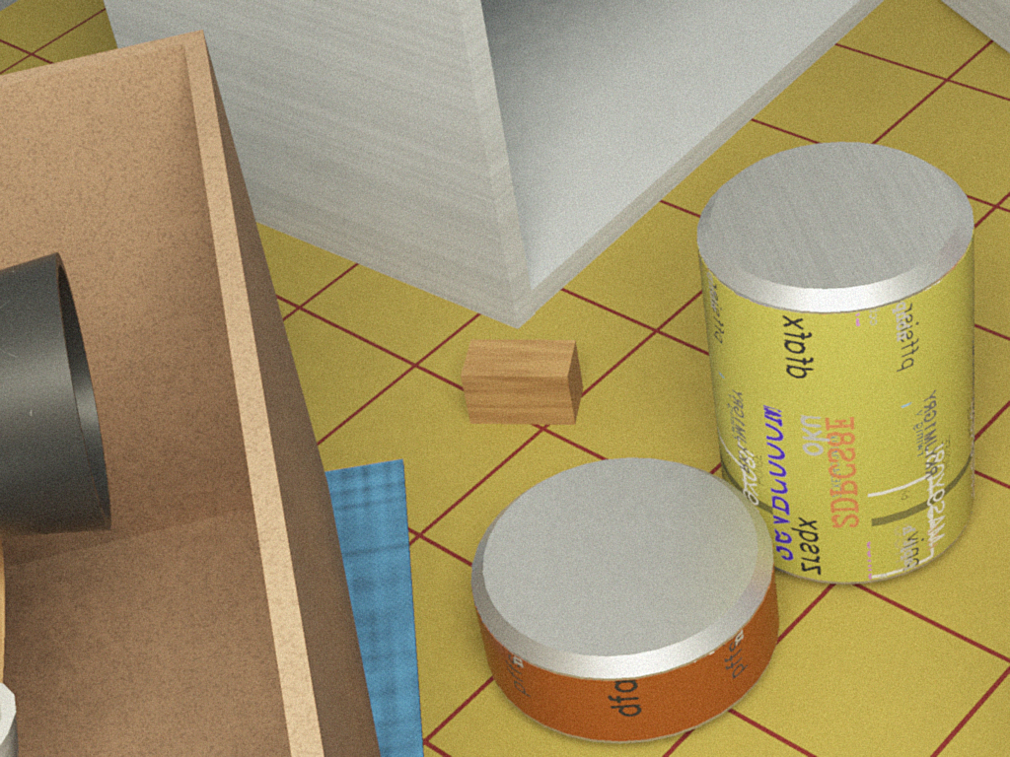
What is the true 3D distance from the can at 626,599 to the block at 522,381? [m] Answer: 0.120 m
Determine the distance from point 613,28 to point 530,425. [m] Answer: 0.226 m
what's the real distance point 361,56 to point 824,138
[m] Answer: 0.191 m
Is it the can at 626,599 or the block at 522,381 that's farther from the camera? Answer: the block
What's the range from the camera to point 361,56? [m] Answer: 0.692 m
